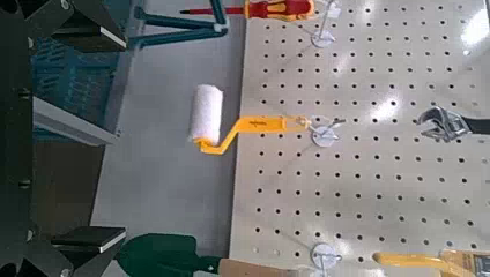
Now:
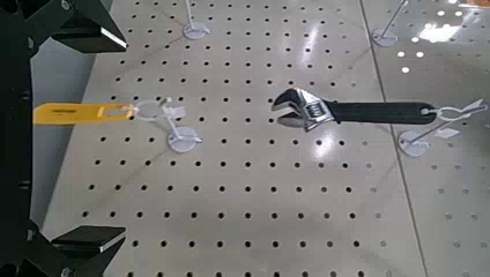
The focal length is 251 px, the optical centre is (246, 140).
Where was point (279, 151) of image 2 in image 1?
[402, 147]
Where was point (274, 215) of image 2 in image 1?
[400, 197]
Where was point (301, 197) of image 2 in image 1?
[422, 185]
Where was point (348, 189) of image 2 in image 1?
[463, 180]
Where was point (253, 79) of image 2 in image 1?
[377, 83]
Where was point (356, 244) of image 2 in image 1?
[470, 223]
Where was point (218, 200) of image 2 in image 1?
[355, 184]
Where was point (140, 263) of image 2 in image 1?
[302, 225]
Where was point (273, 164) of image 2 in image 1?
[397, 157]
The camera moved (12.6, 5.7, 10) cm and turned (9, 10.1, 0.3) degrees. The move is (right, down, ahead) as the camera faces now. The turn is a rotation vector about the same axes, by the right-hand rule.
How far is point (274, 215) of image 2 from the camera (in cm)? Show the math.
Same point in image 1: (400, 197)
Lens distortion: small
Without the rotation = (400, 197) rotated by (-9, -10.1, -0.3) degrees = (350, 233)
Shift in x = 350 - 274 = 76 px
Pixels from centre = 350 - 246 = 104 px
Depth = (focal length * move right - pixels from centre * move ahead) / shift = (251 * 12.6 - 104 * 10) / 76 = (3162.6 - 1040) / 76 = 2122.6 / 76 = 27.9 cm
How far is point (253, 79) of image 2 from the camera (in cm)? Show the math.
Same point in image 1: (377, 83)
Lens distortion: small
Without the rotation = (377, 83) rotated by (-9, -10.1, -0.3) degrees = (323, 125)
Shift in x = 323 - 253 = 70 px
Pixels from centre = 323 - 246 = 77 px
Depth = (focal length * move right - pixels from centre * move ahead) / shift = (251 * 12.6 - 77 * 10) / 70 = (3162.6 - 770) / 70 = 2392.6 / 70 = 34.2 cm
